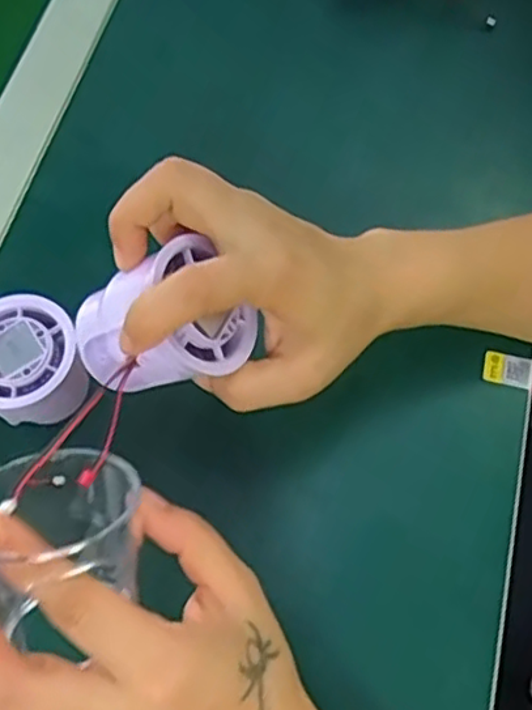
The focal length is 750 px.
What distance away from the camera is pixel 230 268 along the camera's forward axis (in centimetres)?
25.8

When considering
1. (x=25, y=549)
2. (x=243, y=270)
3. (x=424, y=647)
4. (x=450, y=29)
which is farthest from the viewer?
(x=450, y=29)

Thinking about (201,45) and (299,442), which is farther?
(201,45)

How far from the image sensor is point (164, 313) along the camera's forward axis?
24.9 centimetres

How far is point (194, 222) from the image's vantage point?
27.3 cm

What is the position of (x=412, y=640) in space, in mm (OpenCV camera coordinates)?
(68, 131, 361)

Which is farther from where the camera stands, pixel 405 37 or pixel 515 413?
pixel 405 37

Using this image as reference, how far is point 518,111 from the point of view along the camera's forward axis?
1.542ft

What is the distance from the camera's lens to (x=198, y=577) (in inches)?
10.93

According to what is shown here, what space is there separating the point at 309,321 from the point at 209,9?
30.4 centimetres

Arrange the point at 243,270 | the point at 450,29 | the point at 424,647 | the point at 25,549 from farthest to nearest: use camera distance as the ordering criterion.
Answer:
the point at 450,29 > the point at 424,647 > the point at 243,270 > the point at 25,549

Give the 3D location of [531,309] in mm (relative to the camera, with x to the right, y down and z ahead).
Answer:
(130, -22, 362)

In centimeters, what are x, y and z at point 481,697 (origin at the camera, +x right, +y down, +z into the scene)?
(9.7, 15.2, 35.1)

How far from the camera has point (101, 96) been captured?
44.8 cm

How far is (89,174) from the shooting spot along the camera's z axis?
0.435m

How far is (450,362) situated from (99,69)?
0.275 meters

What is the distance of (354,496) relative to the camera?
376 mm

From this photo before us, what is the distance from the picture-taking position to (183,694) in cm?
24.4

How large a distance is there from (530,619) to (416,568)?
0.173 metres

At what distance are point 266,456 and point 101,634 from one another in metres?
0.150

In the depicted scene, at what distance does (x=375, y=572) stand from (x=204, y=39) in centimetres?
34.4

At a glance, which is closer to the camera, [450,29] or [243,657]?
[243,657]

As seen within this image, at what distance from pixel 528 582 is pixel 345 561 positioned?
194mm
